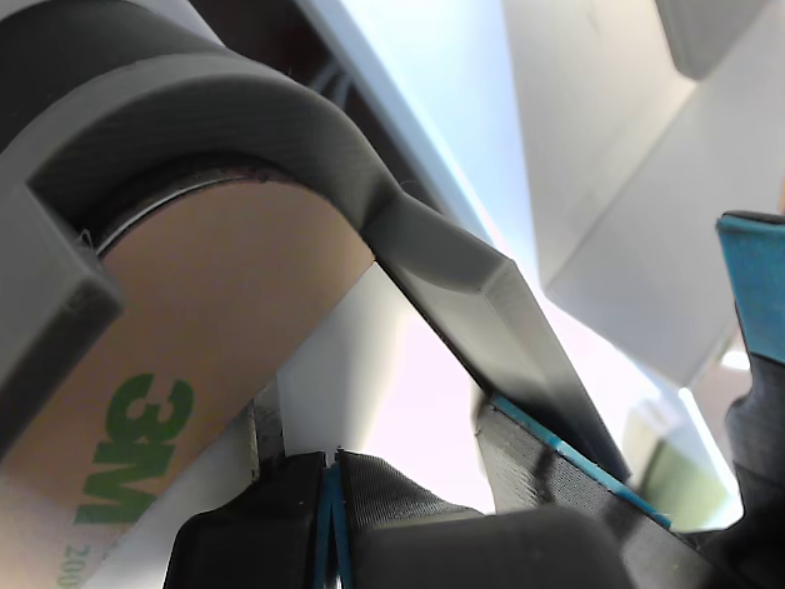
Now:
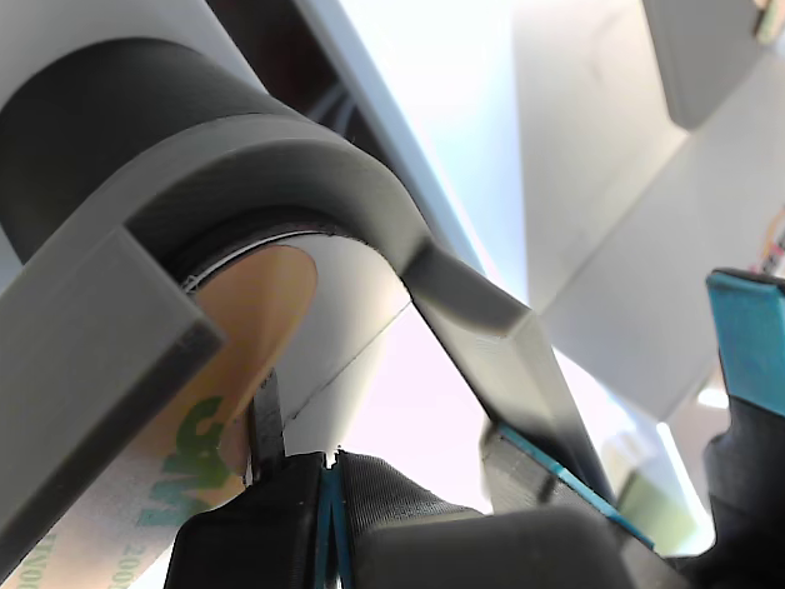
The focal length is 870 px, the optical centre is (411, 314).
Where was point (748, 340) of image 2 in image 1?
[766, 289]
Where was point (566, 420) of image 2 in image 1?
[563, 385]
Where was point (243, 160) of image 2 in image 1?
[158, 102]
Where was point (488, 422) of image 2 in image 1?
[478, 391]
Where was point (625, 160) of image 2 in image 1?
[631, 114]
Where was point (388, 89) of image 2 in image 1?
[368, 46]
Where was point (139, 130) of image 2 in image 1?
[55, 84]
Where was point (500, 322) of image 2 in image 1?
[474, 274]
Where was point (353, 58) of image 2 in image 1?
[328, 15]
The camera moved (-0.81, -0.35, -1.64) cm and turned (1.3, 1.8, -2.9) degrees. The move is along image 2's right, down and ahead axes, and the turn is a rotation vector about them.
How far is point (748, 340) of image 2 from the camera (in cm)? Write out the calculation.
In image 1: (766, 289)
Lens distortion: too large to triangulate
Estimated depth ≈ 16.7 cm
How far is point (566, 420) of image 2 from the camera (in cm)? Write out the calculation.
In image 1: (563, 385)
Lens distortion: small
With the camera's turn undone = (563, 385) rotated by (-1.3, -1.8, 2.9) degrees = (531, 411)
Disparity in x = 531 - 566 = -35 px
Pixels from centre = 531 - 411 = 120 px
Depth = (focal length * move right - pixels from centre * move ahead) / disparity = (870 * (-0.81) - 120 * (-1.64)) / (-35) = (-704.7 - (-196.8)) / (-35) = -507.9 / (-35) = 14.5 cm
